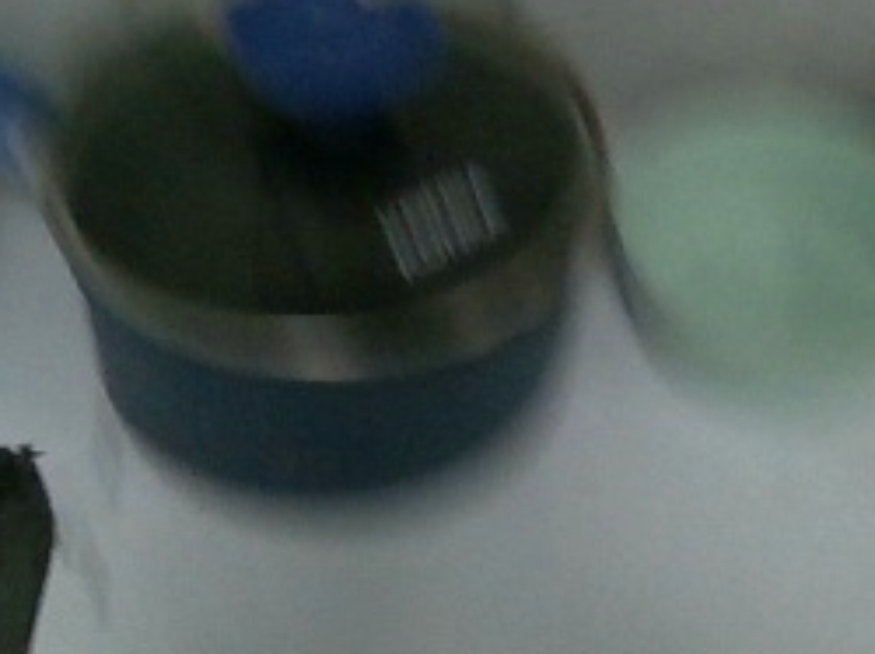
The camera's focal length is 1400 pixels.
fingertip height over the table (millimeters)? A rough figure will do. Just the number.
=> 278
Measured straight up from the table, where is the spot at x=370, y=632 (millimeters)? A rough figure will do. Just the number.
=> 0
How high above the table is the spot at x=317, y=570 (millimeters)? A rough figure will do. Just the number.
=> 0
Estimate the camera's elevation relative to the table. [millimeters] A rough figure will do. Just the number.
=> 359
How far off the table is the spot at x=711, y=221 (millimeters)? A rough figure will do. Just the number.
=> 15
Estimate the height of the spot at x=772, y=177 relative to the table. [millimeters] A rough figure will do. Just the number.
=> 29
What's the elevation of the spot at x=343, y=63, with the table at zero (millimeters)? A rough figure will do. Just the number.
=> 137
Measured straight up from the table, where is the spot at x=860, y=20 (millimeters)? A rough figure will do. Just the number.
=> 79
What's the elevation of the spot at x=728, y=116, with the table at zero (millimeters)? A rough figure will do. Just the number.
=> 47
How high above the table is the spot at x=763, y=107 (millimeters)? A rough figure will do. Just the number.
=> 47
